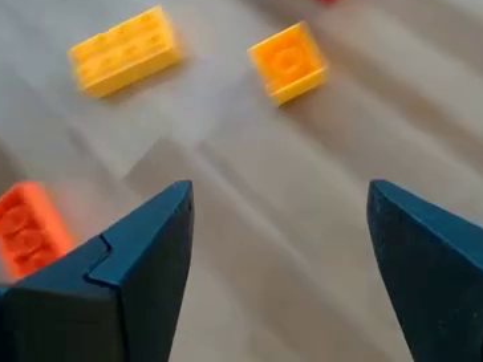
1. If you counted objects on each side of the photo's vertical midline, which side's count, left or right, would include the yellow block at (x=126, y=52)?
left
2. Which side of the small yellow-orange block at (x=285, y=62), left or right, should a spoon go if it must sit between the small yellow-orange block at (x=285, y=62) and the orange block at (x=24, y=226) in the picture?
left
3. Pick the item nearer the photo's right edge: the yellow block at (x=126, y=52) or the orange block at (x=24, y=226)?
the yellow block
